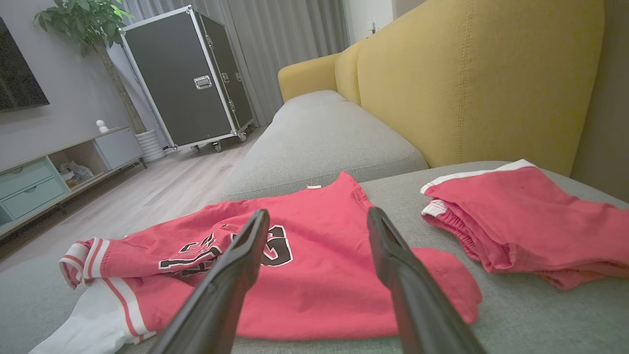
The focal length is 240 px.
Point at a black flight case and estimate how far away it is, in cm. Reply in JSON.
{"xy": [186, 78], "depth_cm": 229.9}
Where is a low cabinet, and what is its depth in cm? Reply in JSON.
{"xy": [43, 172], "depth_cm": 169.5}
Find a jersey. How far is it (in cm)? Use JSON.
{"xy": [305, 276], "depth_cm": 21.5}
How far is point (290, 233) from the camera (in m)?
0.294
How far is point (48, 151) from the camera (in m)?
1.752
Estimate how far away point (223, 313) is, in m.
0.065
